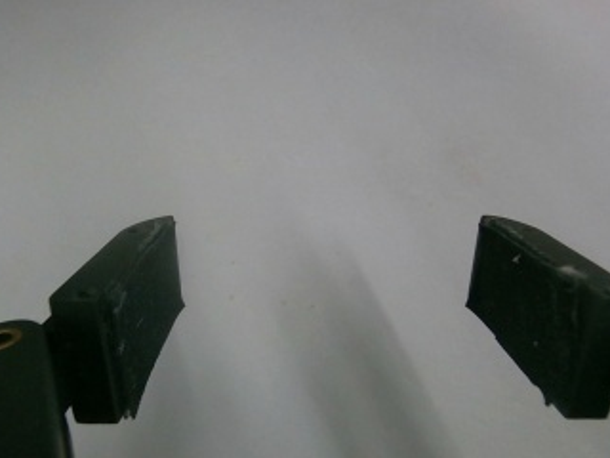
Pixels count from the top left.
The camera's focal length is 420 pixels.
Tell me the distance from the camera to the spot at pixel (572, 113). I need it in cm. Leave out the unit.
Answer: 19.3
Estimate depth: the spot at pixel (561, 203). I need it in cm. Leave out the unit.
Answer: 17.1
Please report the distance between the lens and the spot at pixel (527, 310). I need it in cm. Leave out the unit.
Answer: 8.2
Tell me the distance between the spot at pixel (448, 187) and the spot at pixel (94, 279). I need it in cm. Leave out the unit.
Answer: 14.4
Given the spot at pixel (345, 23) and the spot at pixel (94, 279), return the one farther from the camera.
Answer: spot at pixel (345, 23)
If I'm looking through this camera, how far away is the spot at pixel (387, 35)? I need it in cm. Leave out the unit.
Answer: 21.5
Distance from the spot at pixel (572, 113) to the spot at pixel (527, 310)? I need it in cm. Leave out the unit.
Answer: 15.3
Find the depth of the spot at pixel (448, 187). I need it in cm. Leave out the unit.
Answer: 17.4
